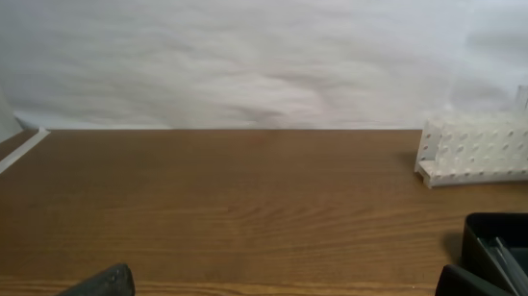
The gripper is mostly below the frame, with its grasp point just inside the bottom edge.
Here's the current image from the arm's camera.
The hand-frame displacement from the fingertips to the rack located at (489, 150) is 262 mm to the right, 94 mm down and 340 mm forward.
